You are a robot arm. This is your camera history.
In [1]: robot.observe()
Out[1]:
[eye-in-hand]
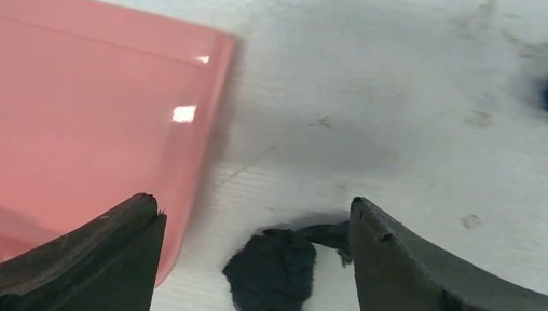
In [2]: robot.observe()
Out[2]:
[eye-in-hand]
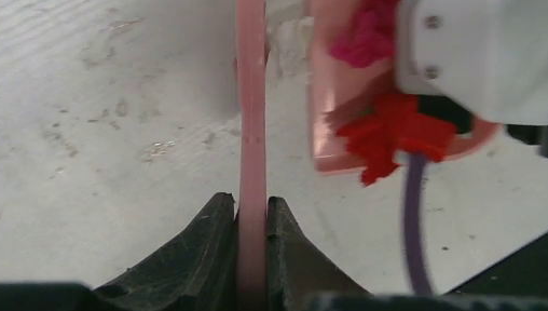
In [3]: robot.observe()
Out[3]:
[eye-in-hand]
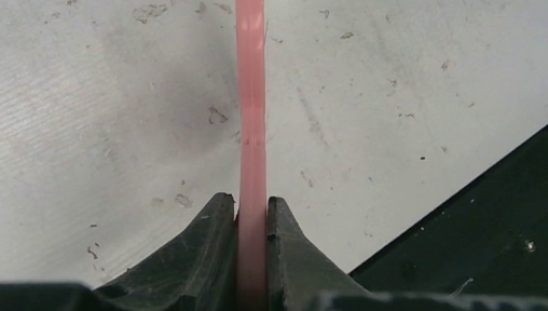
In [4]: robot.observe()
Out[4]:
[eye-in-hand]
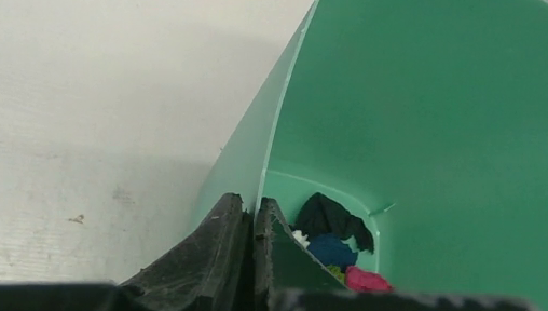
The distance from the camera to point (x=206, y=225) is 11.1 centimetres.
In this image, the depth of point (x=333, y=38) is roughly 23.2 centimetres.
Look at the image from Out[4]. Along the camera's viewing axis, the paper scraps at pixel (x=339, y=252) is 38.5 centimetres out.
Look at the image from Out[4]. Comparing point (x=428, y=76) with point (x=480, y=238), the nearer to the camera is point (x=428, y=76).
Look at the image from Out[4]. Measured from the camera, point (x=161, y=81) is 42.7 centimetres away.
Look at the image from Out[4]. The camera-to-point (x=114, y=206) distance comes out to 37.4 centimetres.
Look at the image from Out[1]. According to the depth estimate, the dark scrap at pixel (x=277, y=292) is 21.4 centimetres from the camera.
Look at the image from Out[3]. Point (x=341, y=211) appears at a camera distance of 34.7 centimetres.
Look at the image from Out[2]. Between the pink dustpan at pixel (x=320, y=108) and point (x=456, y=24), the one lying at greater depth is the pink dustpan at pixel (x=320, y=108).
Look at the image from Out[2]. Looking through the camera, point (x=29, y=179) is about 27.2 centimetres away.
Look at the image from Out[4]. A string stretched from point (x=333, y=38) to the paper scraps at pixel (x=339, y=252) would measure 20.7 centimetres.
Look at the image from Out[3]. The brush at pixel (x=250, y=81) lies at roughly 15.7 centimetres from the camera.
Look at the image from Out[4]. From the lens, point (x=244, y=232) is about 11.8 centimetres away.
